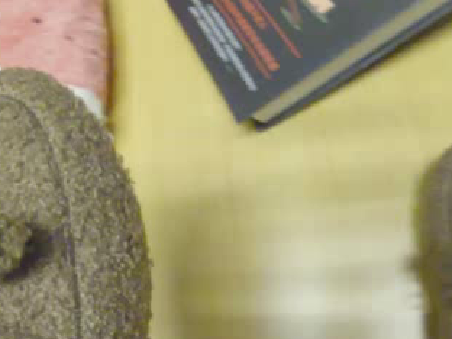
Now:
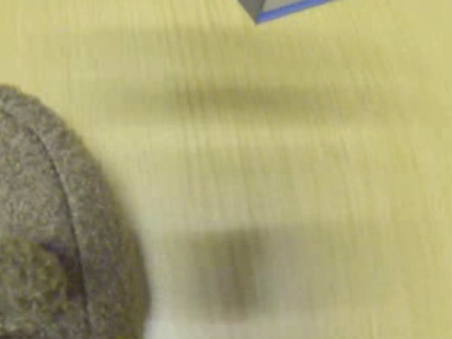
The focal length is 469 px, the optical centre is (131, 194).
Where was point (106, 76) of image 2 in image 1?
out of view
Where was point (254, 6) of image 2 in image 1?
out of view
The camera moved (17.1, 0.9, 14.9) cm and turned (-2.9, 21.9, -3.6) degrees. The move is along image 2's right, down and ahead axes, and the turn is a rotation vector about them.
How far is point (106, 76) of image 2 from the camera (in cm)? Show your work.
In image 1: out of view, so can't triangulate
Depth by eye ≈ 20.5 cm
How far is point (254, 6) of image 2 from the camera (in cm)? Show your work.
In image 1: out of view, so can't triangulate
Depth by eye ≈ 19.8 cm
